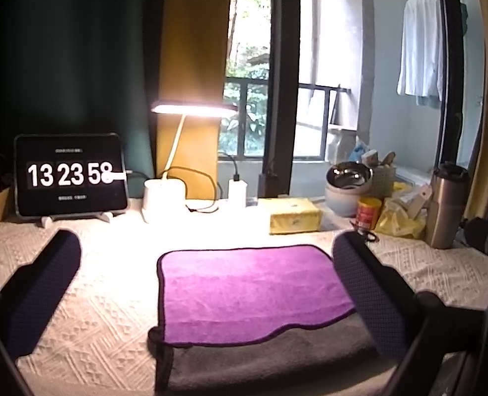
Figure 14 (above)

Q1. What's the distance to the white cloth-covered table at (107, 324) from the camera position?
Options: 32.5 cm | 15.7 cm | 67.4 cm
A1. 32.5 cm

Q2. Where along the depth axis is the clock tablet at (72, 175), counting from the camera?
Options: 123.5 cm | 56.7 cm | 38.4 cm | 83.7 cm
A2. 56.7 cm

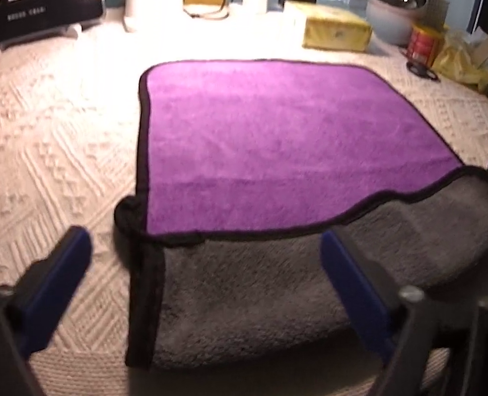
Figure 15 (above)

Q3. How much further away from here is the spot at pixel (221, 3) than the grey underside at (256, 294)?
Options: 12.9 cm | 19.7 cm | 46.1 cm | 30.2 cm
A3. 30.2 cm

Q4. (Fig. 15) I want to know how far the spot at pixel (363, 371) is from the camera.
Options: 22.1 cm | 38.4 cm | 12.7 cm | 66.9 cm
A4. 12.7 cm

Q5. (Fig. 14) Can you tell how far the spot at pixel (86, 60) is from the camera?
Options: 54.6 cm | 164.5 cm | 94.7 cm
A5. 54.6 cm

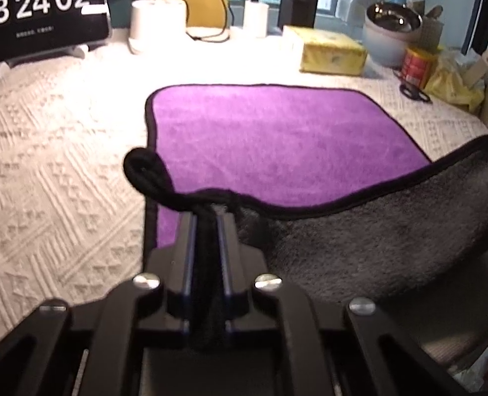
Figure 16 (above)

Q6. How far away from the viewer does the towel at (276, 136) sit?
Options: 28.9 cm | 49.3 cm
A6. 28.9 cm

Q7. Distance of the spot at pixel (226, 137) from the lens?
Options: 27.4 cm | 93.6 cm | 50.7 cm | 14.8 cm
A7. 27.4 cm

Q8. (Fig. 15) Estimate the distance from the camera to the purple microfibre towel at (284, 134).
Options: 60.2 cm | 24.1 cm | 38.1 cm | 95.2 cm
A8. 24.1 cm

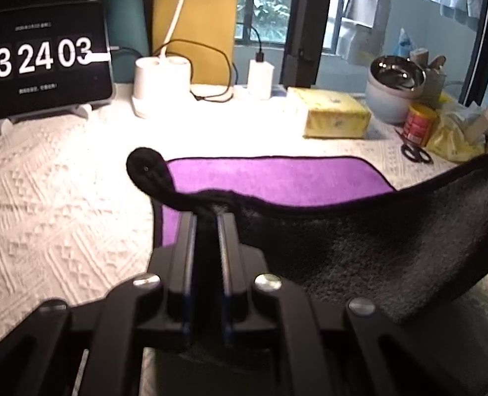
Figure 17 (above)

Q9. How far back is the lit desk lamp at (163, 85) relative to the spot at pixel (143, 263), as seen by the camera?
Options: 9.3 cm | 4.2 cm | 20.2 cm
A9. 20.2 cm

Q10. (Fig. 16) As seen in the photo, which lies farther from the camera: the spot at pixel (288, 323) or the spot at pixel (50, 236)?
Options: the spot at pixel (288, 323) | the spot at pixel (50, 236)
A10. the spot at pixel (50, 236)

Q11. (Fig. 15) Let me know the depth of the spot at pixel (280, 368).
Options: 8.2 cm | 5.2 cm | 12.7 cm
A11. 12.7 cm

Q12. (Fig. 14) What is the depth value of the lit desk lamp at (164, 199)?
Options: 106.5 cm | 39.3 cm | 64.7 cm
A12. 64.7 cm

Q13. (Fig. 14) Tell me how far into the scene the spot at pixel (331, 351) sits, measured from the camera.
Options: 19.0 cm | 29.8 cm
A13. 29.8 cm

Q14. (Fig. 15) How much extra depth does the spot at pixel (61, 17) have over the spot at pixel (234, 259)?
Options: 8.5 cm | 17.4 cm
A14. 17.4 cm

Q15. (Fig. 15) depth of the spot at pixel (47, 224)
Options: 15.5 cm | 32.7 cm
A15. 15.5 cm

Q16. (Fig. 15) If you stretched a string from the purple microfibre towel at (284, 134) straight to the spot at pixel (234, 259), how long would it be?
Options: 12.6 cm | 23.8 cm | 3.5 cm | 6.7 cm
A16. 12.6 cm

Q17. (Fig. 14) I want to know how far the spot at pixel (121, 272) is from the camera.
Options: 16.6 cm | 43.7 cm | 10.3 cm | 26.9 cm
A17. 43.7 cm

